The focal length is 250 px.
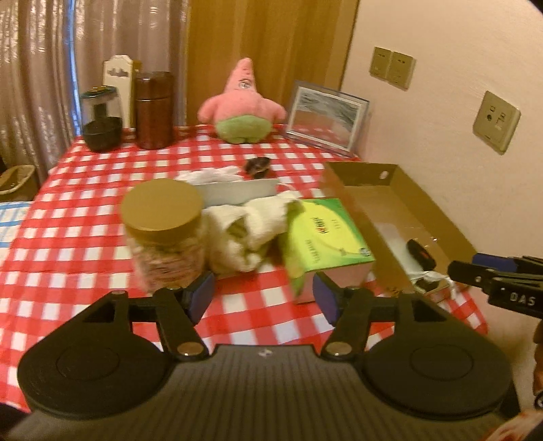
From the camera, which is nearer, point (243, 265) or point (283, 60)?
point (243, 265)

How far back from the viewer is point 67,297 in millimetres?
267

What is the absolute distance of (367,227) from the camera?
0.386m

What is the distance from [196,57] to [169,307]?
731 millimetres

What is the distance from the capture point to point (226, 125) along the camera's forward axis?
24.40 inches

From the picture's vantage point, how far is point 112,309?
0.263 ft

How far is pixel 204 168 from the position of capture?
561 mm

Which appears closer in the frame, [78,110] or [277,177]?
[277,177]

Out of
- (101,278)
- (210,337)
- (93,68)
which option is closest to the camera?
(210,337)

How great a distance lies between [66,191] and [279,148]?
552mm

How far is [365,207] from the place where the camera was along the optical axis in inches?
20.08

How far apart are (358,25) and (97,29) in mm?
1440

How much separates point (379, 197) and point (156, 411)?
0.594 meters

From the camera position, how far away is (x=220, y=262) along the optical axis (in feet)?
1.063

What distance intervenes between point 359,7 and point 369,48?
17.6 centimetres

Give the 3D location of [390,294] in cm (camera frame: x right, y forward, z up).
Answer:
(18.8, 33.4, -12.1)

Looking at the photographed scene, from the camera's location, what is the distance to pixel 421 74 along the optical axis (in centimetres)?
43.1

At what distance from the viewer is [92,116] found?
1.692ft

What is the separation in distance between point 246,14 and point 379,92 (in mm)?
437

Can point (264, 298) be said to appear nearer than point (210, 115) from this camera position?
Yes

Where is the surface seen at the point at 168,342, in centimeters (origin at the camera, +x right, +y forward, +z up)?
(-2.8, 6.2, -3.7)

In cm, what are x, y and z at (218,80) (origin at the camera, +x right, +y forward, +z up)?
(-13.9, 66.8, 40.0)

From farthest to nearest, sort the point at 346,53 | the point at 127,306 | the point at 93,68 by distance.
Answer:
the point at 93,68 → the point at 346,53 → the point at 127,306
